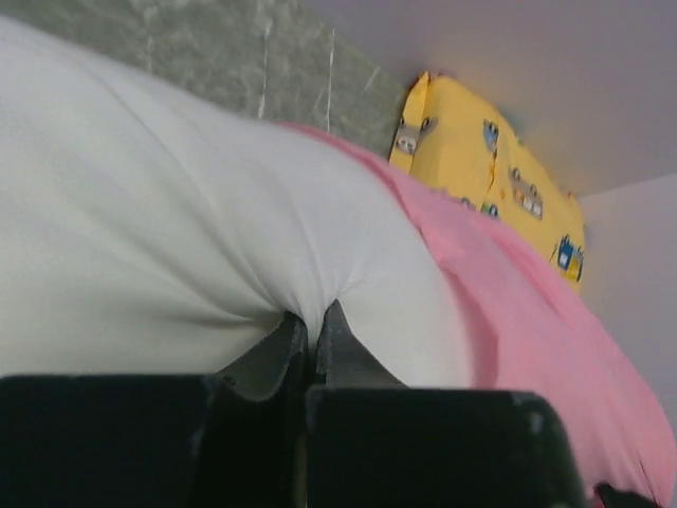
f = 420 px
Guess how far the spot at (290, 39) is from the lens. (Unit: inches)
20.8
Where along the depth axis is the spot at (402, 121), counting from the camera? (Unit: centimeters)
62.0
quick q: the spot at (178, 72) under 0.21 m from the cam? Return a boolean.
False
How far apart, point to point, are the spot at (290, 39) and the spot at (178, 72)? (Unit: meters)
0.171
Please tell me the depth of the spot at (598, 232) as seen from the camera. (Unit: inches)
32.6
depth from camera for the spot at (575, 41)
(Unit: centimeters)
54.1
